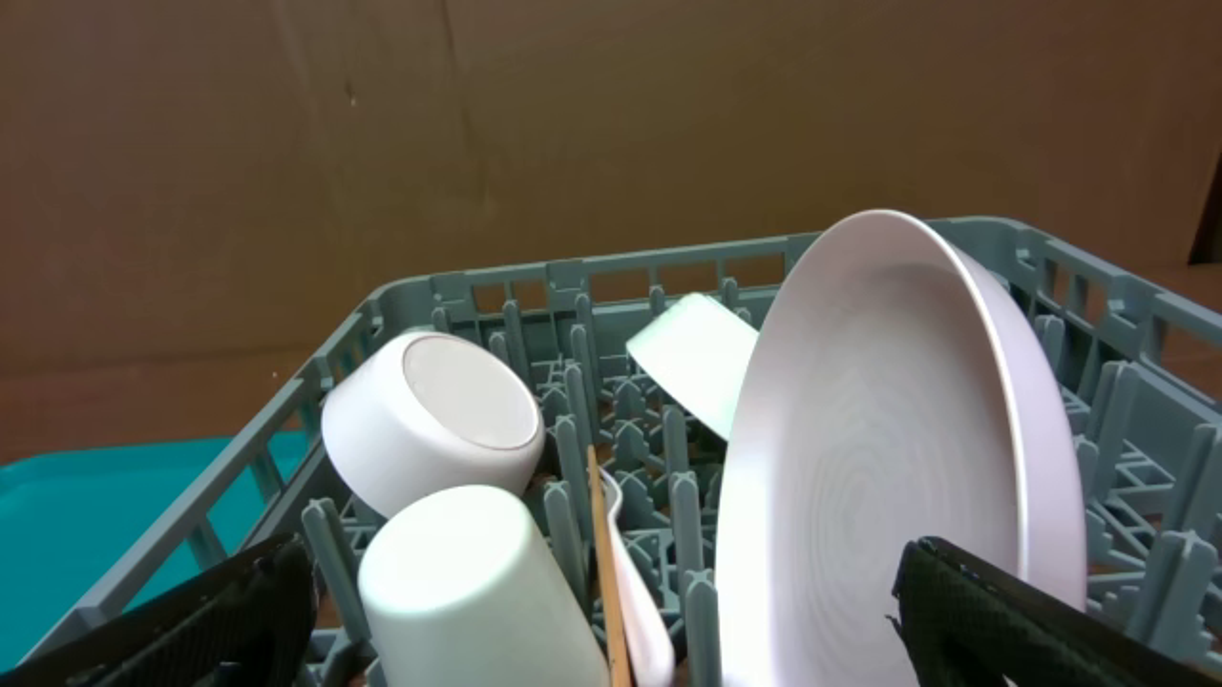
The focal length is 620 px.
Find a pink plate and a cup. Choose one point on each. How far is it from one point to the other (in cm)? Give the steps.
Pink plate: at (902, 441), depth: about 20.4 cm
Cup: at (472, 611), depth: about 17.3 cm
Gap across the image: about 14.2 cm
Depth gap = 20.4 - 17.3 = 3.1 cm
Straight-line distance = sqrt(gap across the image^2 + depth gap^2) = sqrt(14.2^2 + 3.1^2) = 14.5 cm
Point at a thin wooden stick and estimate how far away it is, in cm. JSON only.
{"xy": [617, 649], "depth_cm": 23.7}
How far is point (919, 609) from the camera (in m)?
0.089
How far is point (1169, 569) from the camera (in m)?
0.221
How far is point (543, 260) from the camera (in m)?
0.619
